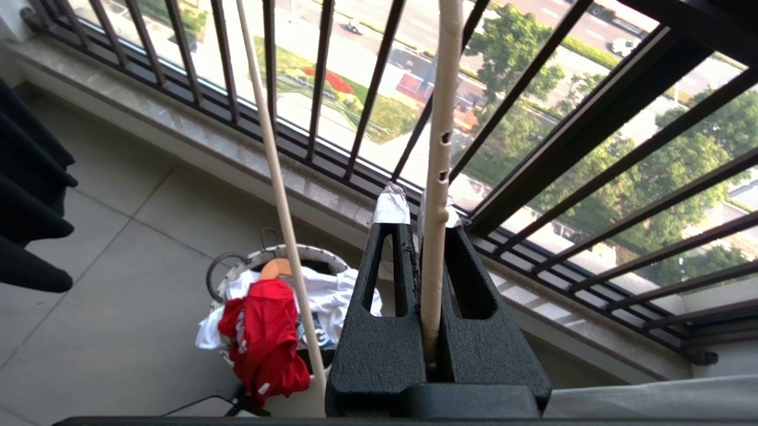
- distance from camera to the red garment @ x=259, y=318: 861 mm
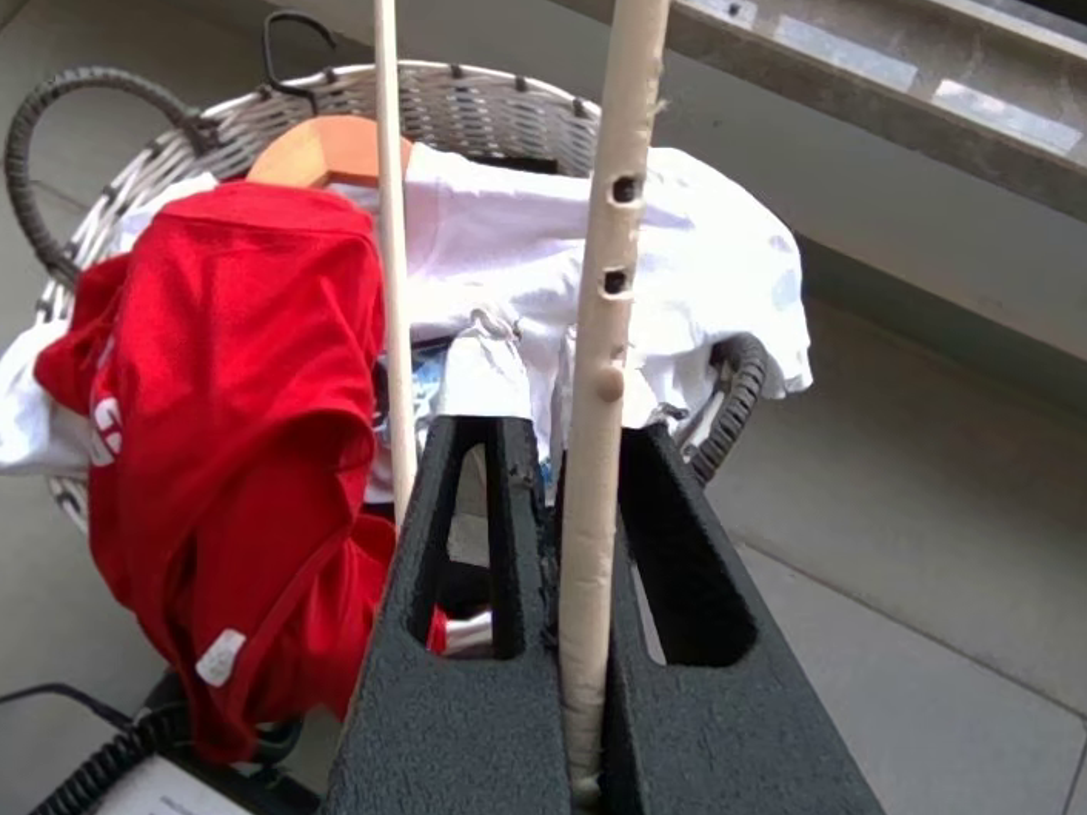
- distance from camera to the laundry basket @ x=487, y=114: 607 mm
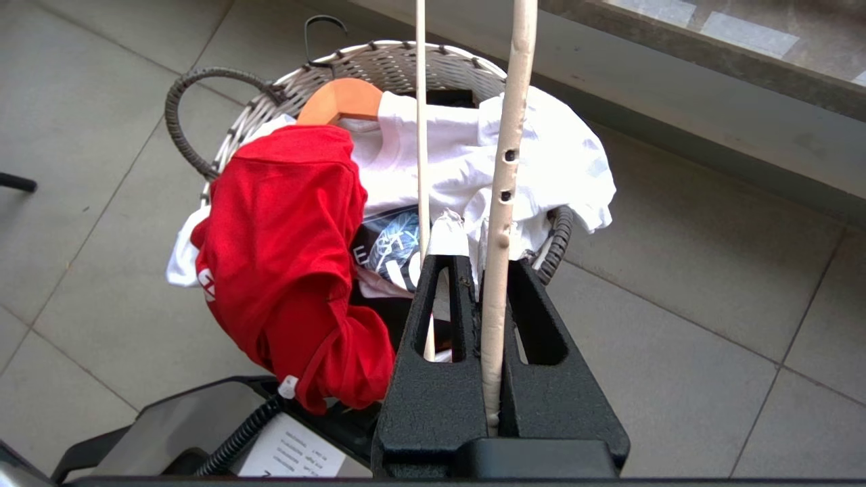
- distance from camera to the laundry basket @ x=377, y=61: 477 mm
